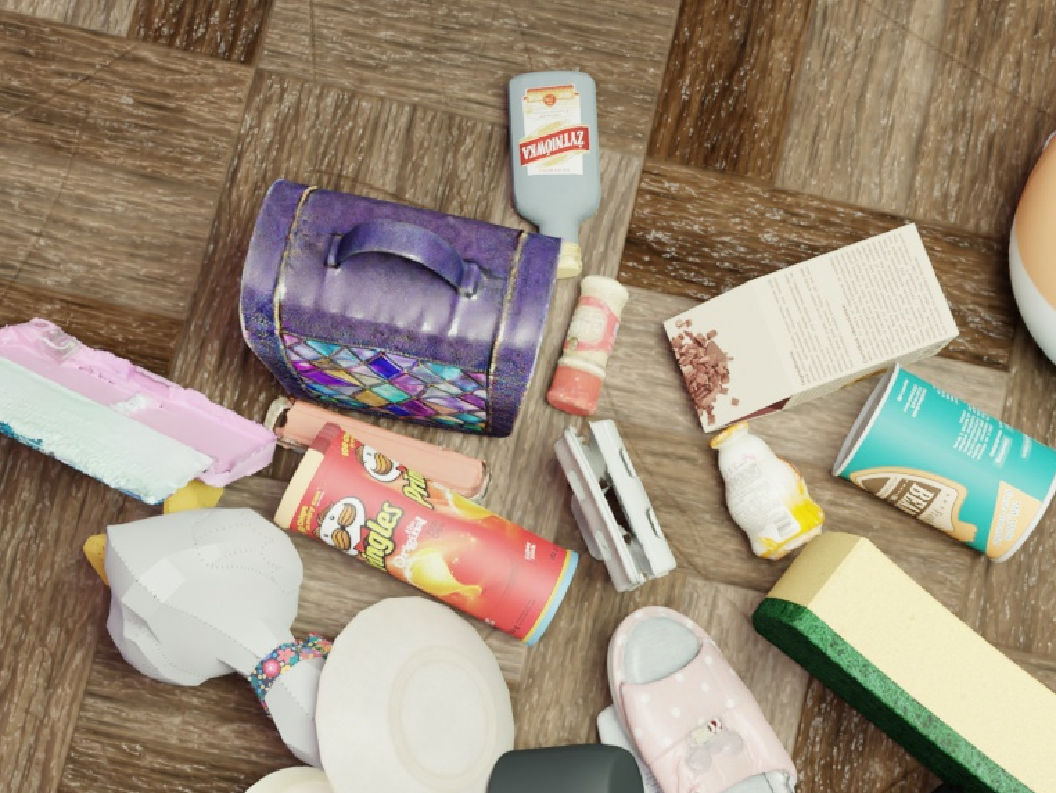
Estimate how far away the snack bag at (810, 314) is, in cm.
101.2
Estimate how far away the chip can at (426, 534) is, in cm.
96.1
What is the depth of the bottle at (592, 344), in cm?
102.1
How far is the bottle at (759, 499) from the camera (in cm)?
100.0
